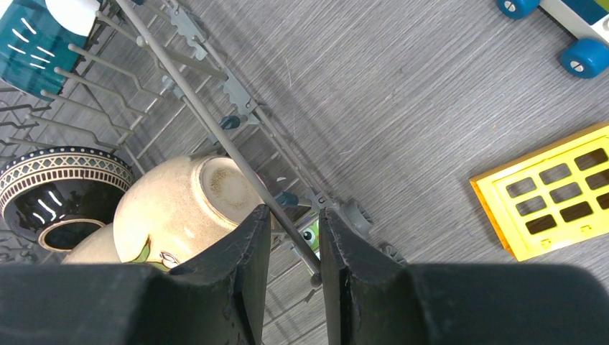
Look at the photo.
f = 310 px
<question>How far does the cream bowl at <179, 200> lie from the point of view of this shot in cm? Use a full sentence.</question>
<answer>The cream bowl at <179, 200> is at a depth of 19.0cm.</answer>
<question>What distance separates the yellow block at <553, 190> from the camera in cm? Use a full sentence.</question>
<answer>The z-distance from the camera to the yellow block at <553, 190> is 21.2cm.</answer>
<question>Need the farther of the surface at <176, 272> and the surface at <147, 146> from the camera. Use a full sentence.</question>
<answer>Given the surface at <176, 272> and the surface at <147, 146>, the farther one from the lens is the surface at <147, 146>.</answer>
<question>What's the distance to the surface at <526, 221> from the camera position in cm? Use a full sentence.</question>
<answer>The estimated depth of the surface at <526, 221> from the camera is 21.6cm.</answer>
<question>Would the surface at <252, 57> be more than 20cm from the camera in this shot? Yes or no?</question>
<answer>Yes.</answer>
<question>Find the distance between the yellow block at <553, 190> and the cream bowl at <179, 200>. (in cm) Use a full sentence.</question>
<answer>The distance from the yellow block at <553, 190> to the cream bowl at <179, 200> is 24.9cm.</answer>
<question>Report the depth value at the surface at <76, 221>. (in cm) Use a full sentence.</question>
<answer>The surface at <76, 221> sits 27.3cm from the camera.</answer>
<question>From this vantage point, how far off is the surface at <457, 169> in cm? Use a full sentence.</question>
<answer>The camera depth at the surface at <457, 169> is 25.8cm.</answer>
